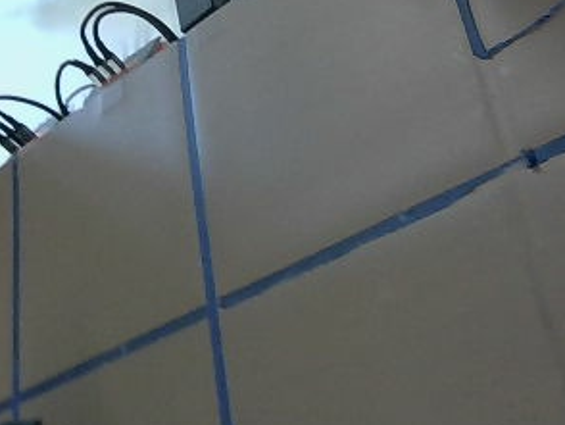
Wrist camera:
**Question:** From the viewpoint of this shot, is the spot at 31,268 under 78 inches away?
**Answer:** Yes

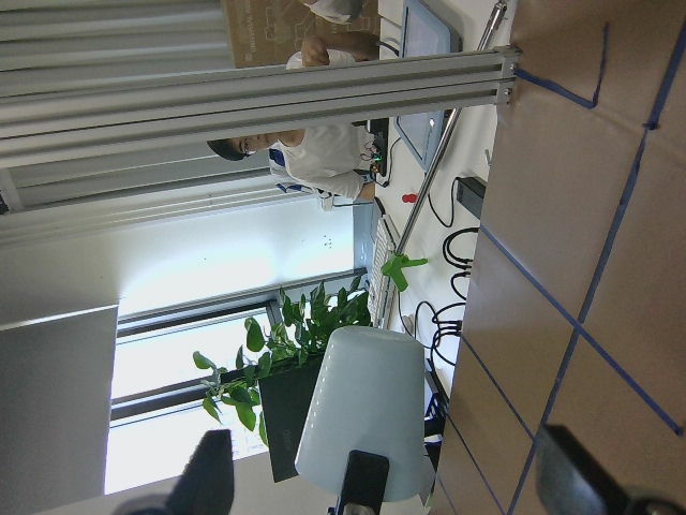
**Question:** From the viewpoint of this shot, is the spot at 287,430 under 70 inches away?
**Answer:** Yes

